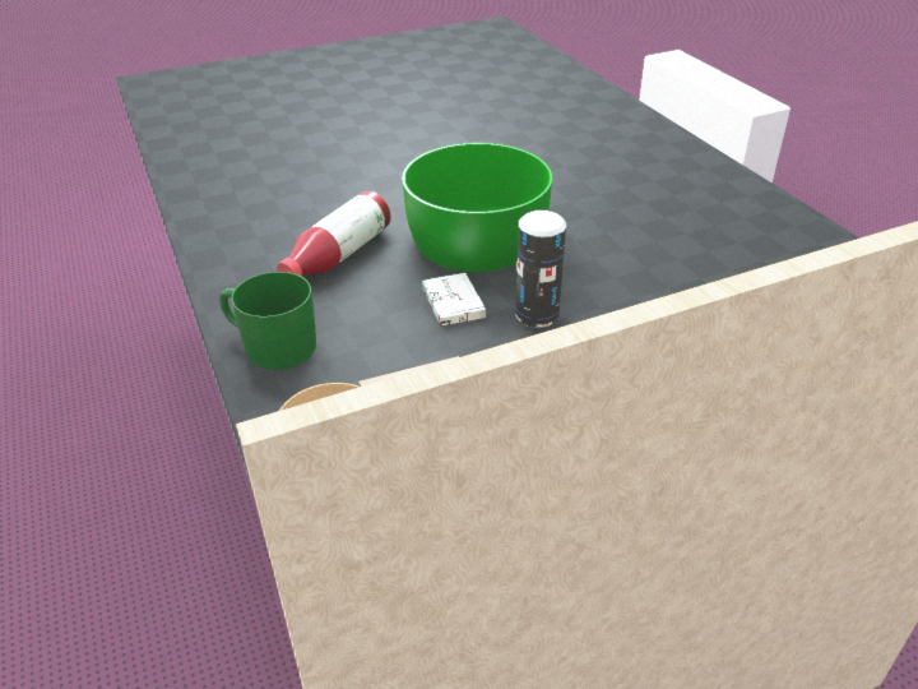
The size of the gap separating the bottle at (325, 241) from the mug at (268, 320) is 6.2 centimeters.
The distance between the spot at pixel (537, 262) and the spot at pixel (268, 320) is 30.4 centimeters.
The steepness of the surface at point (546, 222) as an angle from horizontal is 0 degrees.
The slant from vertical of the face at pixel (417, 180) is 3 degrees.
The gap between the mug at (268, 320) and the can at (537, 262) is 23.8 centimeters.
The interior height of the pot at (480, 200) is 8.8 centimeters.
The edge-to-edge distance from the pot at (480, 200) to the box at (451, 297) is 1.9 centimeters.
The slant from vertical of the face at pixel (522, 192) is 9 degrees.
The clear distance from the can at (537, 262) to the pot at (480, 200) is 7.4 centimeters.
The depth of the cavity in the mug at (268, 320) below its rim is 7.5 centimeters.
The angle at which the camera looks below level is 39 degrees.
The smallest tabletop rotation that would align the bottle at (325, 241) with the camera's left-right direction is 58 degrees.
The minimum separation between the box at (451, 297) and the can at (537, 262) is 3.6 centimeters.
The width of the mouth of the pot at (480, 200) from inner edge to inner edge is 19.3 centimeters.
